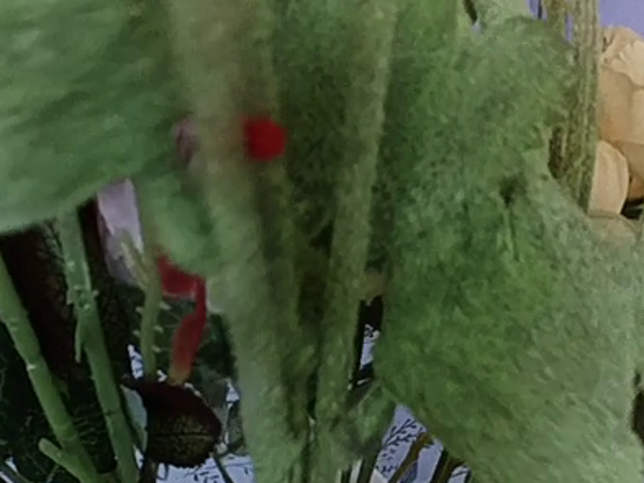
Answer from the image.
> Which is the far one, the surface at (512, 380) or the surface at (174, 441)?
surface at (174, 441)
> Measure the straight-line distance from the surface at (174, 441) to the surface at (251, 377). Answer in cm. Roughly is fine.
3
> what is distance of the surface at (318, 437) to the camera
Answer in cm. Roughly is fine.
7
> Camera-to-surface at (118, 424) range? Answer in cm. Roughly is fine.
8
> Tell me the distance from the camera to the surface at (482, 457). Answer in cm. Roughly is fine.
6
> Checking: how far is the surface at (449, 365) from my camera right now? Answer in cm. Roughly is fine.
6
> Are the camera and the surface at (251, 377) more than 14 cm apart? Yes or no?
No.
